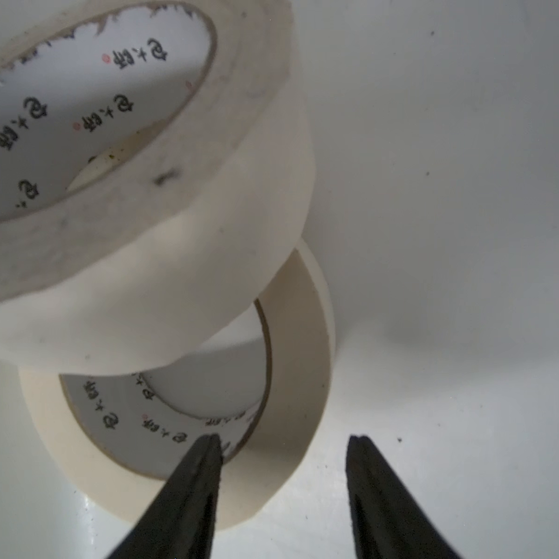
the white plastic tub at (531, 242) left-right offset:
Right by 0.09 metres.
axial distance tip to the white plastic tub at (531, 242):
0.05 metres.
